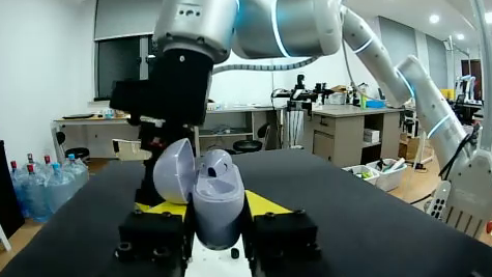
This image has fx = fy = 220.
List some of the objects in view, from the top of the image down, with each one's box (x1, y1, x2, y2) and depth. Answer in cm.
clear plastic water bottle: [63, 155, 89, 192], 147.1 cm
clear plastic water bottle: [38, 155, 53, 182], 129.5 cm
white storage bin: [366, 159, 407, 192], 134.2 cm
clear plastic water bottle: [46, 163, 76, 214], 123.1 cm
white storage bin: [343, 165, 379, 186], 159.0 cm

